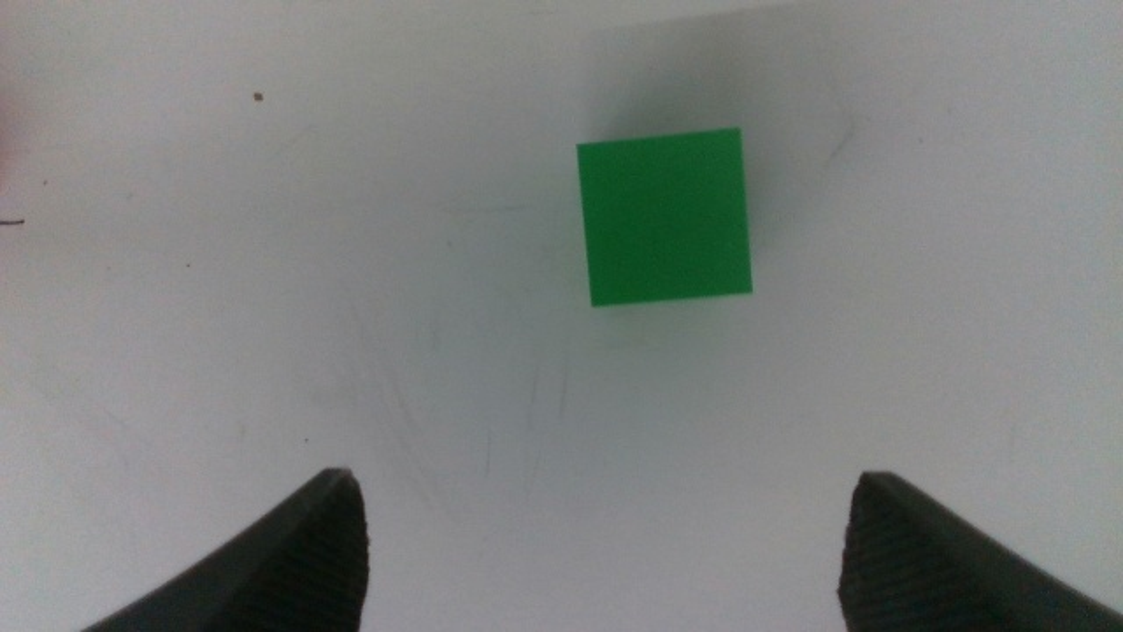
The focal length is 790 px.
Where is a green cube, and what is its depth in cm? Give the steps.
Position in the image: (660, 183)
Edge pixels: (658, 137), (673, 300)
Apparent size = √((673 - 658)² + (300 - 137)²) = 164 px
Physical size ≈ 4.8 cm
Distance = focal length · physical size / apparent size = 790 · 4.8 / 164 = 23.1 cm
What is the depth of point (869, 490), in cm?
10.9
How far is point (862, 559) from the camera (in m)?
0.110
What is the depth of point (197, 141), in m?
0.290
